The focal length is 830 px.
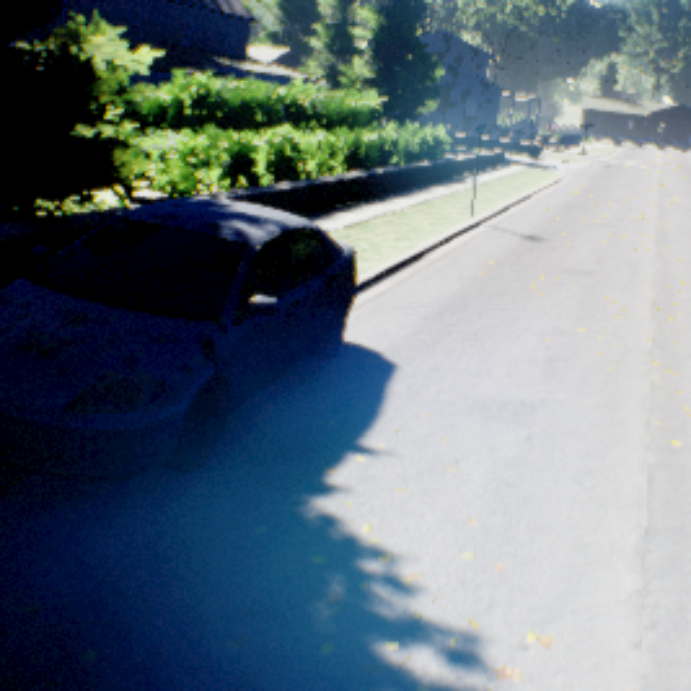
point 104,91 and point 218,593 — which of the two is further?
point 104,91

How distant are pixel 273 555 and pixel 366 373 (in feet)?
12.0

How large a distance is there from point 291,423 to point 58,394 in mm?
2261

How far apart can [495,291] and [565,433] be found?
5.88 meters

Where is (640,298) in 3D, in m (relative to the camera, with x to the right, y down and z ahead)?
(5.06, -0.80, 13.51)

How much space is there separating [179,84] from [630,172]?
98.9 feet

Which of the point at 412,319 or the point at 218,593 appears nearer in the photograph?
the point at 218,593

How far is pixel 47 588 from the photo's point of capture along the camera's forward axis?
517 centimetres

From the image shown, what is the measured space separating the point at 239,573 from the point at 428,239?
12.4m

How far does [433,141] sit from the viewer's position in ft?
99.4

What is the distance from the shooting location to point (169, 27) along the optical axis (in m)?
47.1

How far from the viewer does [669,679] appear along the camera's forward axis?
4.47 meters

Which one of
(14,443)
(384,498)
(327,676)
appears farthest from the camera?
(384,498)

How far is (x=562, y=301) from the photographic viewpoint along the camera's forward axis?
12891 mm

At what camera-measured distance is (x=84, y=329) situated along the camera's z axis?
20.8 ft

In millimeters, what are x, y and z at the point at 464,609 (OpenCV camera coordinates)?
(737, 1534, 5033)

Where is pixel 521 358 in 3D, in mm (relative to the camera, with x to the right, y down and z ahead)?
(2156, 133, 9841)

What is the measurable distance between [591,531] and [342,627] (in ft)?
6.86

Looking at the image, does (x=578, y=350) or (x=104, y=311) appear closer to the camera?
(x=104, y=311)

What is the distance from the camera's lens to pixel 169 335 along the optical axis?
6.41 meters

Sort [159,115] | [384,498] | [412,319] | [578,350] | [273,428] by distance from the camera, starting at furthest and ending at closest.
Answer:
1. [159,115]
2. [412,319]
3. [578,350]
4. [273,428]
5. [384,498]

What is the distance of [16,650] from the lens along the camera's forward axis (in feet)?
15.3

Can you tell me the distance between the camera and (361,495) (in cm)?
635
